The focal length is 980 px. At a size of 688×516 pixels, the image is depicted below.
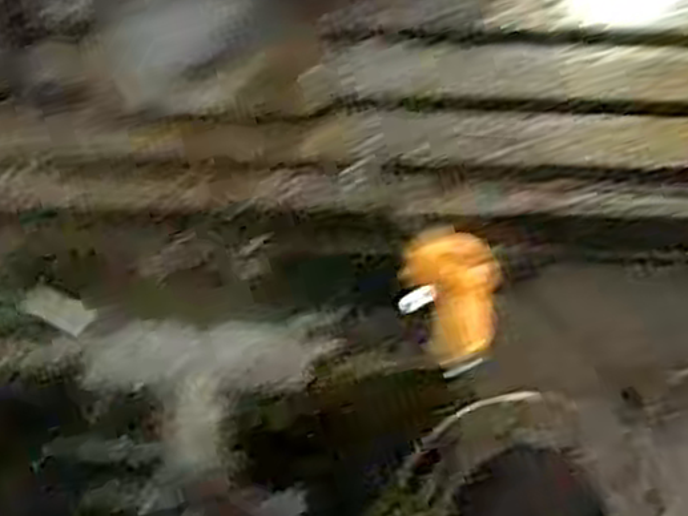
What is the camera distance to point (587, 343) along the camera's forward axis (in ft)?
2.149

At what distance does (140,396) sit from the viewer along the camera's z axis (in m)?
0.652

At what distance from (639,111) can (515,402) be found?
0.202 m

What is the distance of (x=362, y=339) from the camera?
0.663 m

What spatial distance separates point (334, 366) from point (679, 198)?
22.9cm

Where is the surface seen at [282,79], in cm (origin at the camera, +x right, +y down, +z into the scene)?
(-3.7, -10.6, 58.2)

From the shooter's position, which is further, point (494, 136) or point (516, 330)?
point (516, 330)

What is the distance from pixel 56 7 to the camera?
1.751 ft

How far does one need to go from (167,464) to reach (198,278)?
0.417 ft

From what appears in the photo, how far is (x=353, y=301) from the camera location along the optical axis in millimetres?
659

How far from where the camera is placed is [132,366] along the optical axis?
2.133ft

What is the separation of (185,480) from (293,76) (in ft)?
0.912

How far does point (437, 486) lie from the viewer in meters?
0.696

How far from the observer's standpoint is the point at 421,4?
601 mm

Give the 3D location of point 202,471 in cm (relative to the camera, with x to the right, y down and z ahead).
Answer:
(-9.6, 14.3, 66.1)

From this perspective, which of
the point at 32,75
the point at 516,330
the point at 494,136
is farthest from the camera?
the point at 516,330

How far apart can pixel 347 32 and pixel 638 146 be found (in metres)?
0.177

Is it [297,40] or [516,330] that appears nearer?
[297,40]

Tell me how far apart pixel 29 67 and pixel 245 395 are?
0.872ft

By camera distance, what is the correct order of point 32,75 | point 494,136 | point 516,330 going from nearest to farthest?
1. point 32,75
2. point 494,136
3. point 516,330

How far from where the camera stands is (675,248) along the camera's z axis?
60.7 centimetres

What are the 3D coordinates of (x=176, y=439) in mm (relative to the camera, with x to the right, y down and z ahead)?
(-114, 122, 658)
